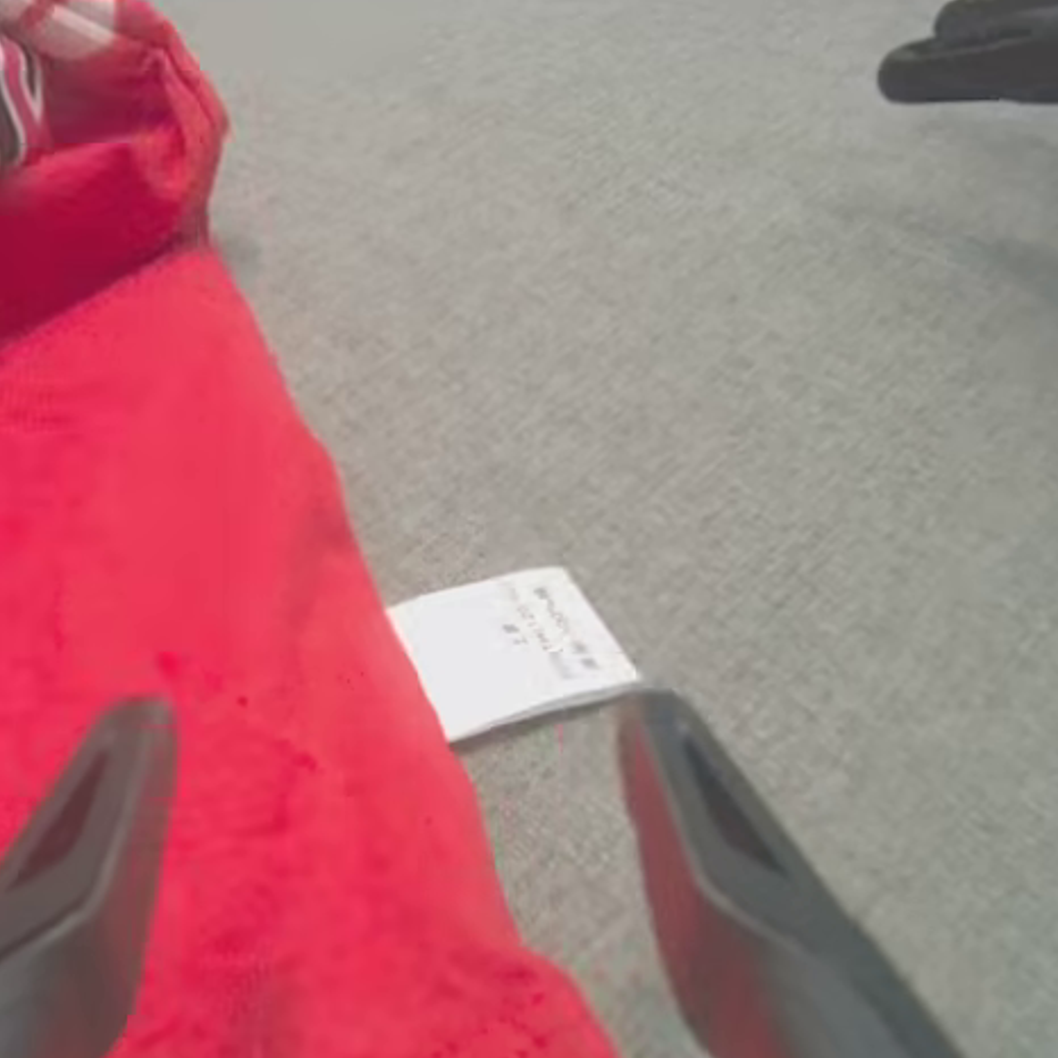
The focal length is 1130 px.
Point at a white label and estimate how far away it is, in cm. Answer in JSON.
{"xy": [514, 650], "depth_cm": 16.7}
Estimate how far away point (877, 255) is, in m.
0.234
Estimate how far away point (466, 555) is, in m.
0.181
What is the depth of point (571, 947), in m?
0.143
